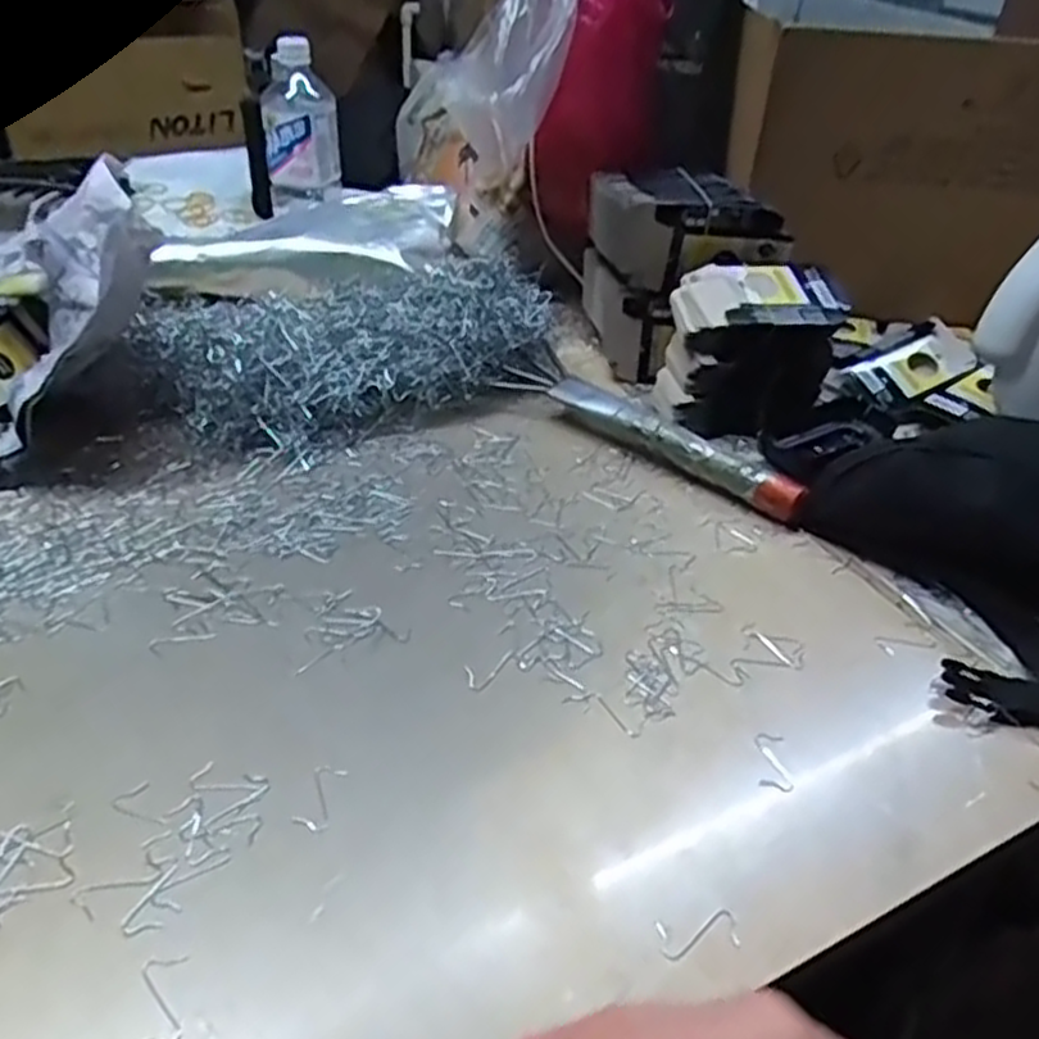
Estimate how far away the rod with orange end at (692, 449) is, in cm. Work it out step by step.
Endpoints: (554, 386), (796, 507)
True span ≈ 19.7 cm
Span in the image = sqrt((796 - 554)^2 + (507 - 386)^2) = 271 px
Focal length ≈ 890 px
Distance from the camera = focal length * true span / span in the image = 890 * 19.7 / 271 = 64.7 cm
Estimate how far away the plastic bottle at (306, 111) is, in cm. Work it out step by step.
Endpoints: (290, 35), (310, 200)
True span ≈ 17.2 cm
Span in the image = sqrt((310 - 290)^2 + (200 - 35)^2) = 166 px
Distance from the camera = focal length * true span / span in the image = 890 * 17.2 / 166 = 92.2 cm
